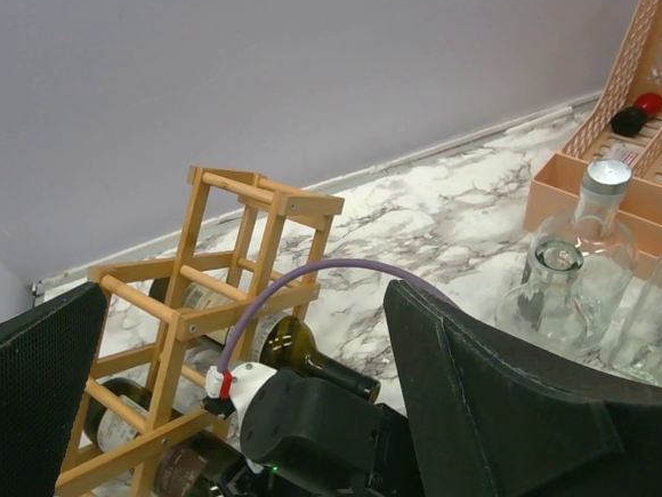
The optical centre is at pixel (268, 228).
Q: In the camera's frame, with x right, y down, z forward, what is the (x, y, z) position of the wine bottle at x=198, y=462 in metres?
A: (-0.065, 0.216, 0.455)
